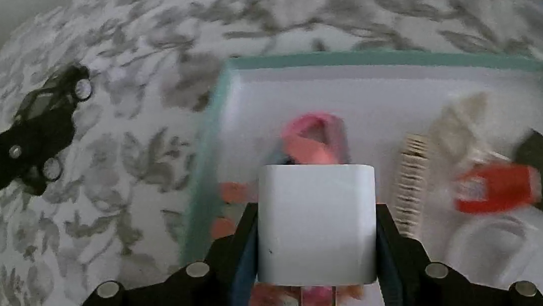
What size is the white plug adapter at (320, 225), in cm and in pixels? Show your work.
True size ≈ 4.0 cm
Opposite edges: (258, 225), (375, 225)
Size in pixels = 375 - 258 = 117 px
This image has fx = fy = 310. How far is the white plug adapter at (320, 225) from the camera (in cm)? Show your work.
Depth = focal length * true size / size in pixels = 310 * 4.0 / 117 = 10.6 cm
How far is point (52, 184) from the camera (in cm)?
26.1
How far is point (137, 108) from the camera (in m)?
0.283
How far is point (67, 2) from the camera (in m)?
0.474
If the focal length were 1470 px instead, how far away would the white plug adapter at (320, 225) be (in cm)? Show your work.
Depth = focal length * true size / size in pixels = 1470 * 4.0 / 117 = 50.3 cm
